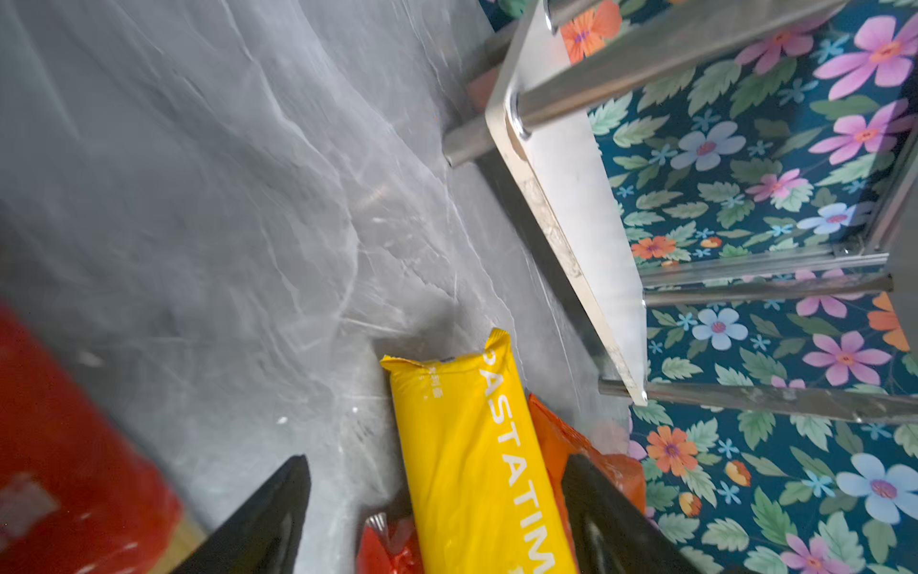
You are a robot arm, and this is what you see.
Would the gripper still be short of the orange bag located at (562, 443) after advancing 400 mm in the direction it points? no
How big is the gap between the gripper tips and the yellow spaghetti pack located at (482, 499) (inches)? 3.5 in
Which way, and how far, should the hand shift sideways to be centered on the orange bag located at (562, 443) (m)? 0.114 m to the right
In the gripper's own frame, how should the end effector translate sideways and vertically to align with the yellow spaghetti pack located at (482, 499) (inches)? 0.8 in to the right, 3.1 in down
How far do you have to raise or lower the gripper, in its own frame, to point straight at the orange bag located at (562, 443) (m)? 0.175 m down
